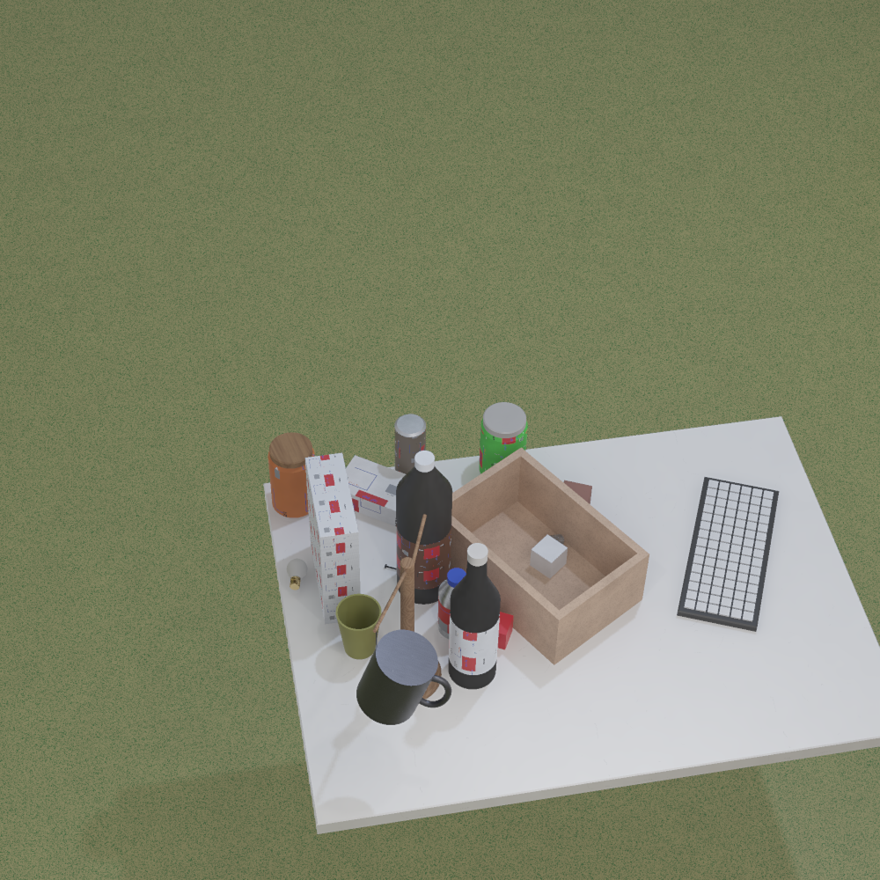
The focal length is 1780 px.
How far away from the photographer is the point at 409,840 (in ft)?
11.477

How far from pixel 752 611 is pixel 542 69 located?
2.695 meters

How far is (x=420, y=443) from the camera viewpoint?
3000 millimetres

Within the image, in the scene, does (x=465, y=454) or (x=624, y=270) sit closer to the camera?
(x=465, y=454)

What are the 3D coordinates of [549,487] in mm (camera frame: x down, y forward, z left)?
(78, 2944, -181)

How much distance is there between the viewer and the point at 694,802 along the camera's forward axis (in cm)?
356.5

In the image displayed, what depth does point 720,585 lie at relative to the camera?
292.0cm

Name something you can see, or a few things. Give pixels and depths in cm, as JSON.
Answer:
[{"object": "box", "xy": [332, 531], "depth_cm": 271.9}, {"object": "cup", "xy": [358, 624], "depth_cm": 284.6}]

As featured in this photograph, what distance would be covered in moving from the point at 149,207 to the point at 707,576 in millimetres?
2359

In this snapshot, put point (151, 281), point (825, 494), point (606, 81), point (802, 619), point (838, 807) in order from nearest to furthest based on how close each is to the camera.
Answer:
1. point (802, 619)
2. point (838, 807)
3. point (825, 494)
4. point (151, 281)
5. point (606, 81)

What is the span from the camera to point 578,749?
2.725m

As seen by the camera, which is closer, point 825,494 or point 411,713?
point 411,713

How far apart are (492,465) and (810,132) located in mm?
2376

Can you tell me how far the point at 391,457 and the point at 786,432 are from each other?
124.2 cm

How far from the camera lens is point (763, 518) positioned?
3.017m

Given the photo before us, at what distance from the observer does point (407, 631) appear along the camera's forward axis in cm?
249.7

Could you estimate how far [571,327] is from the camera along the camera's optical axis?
14.683 feet

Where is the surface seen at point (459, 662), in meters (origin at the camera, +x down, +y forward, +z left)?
(0.344, 2.752, -0.031)
